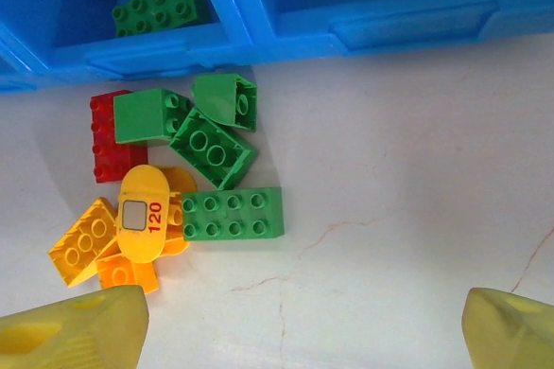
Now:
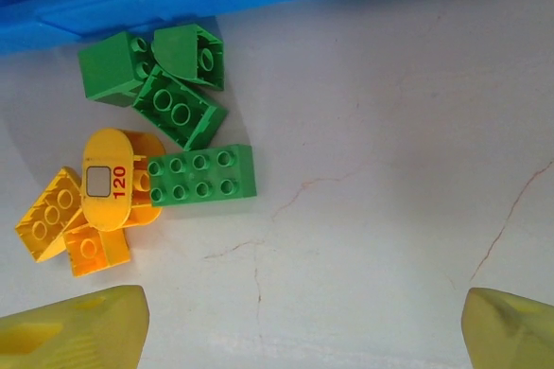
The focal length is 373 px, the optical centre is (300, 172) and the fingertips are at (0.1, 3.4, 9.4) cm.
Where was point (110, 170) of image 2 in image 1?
[146, 205]
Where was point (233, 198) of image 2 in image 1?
[263, 238]
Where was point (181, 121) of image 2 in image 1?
[216, 162]
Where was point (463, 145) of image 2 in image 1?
[485, 198]
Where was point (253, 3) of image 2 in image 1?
[292, 58]
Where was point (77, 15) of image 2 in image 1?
[124, 60]
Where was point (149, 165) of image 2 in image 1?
[184, 201]
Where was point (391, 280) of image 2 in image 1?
[412, 321]
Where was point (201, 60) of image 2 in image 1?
[238, 105]
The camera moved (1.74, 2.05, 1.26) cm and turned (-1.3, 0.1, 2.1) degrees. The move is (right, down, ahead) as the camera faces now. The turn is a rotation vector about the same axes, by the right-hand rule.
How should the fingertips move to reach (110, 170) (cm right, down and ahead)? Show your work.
Same point in image 1: (146, 205)
Lens distortion: small
Without the rotation = (146, 205) rotated by (1.3, -0.1, -2.1) degrees = (147, 202)
Shift in x = 147 - 110 = 37 px
Pixels from centre = 147 - 300 = -153 px
Depth = (focal length * move right - pixels from centre * move ahead) / shift = (373 * 1.74 - (-153) * 1.26) / 37 = (649.02 - (-192.78)) / 37 = 841.8 / 37 = 22.8 cm
Right of the camera: about -11.8 cm
Down from the camera: about -0.1 cm
Offset = (right, down, depth) - fingertips = (-11.8, -0.1, 22.8) - (0.1, 3.4, 9.4) = (-11.9, -3.5, 13.4) cm
Between the fingers? no
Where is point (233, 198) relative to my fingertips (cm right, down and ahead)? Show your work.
Same point in image 1: (263, 238)
Lens distortion: small
Without the rotation = (263, 238) rotated by (1.3, -0.1, -2.1) degrees = (265, 231)
Shift in y = 231 - 198 = 33 px
Pixels from centre = 231 - 172 = 59 px
Depth = (focal length * move down - pixels from centre * move ahead) / shift = (373 * 2.05 - 59 * 1.26) / 33 = (764.65 - 74.34) / 33 = 690.31 / 33 = 20.9 cm
Right of the camera = (x - centre x) * depth / focal length = (233 - 300) * 20.9 / 373 = -3.8 cm
Down from the camera = (y - centre y) * depth / focal length = (198 - 172) * 20.9 / 373 = 1.5 cm
Offset = (right, down, depth) - fingertips = (-3.8, 1.5, 20.9) - (0.1, 3.4, 9.4) = (-3.9, -1.9, 11.5) cm
Between the fingers? no
